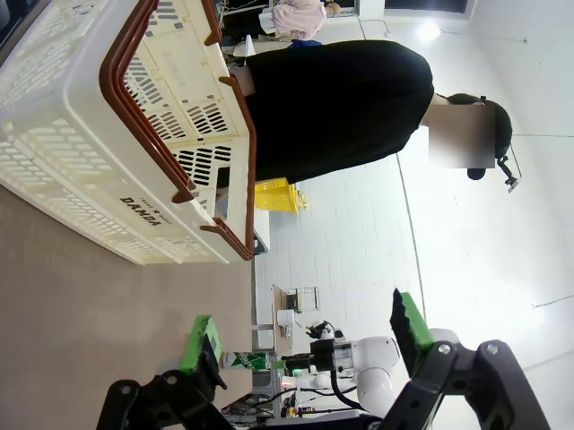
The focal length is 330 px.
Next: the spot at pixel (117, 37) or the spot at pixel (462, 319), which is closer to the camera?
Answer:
The spot at pixel (117, 37)
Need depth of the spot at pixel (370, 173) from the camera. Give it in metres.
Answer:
4.43 metres
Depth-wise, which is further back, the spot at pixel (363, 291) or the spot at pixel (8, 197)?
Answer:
The spot at pixel (363, 291)
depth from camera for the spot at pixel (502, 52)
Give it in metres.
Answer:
4.10 metres
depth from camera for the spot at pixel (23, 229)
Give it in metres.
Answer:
0.27 metres
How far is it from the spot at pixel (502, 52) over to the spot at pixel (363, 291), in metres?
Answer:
4.59 metres
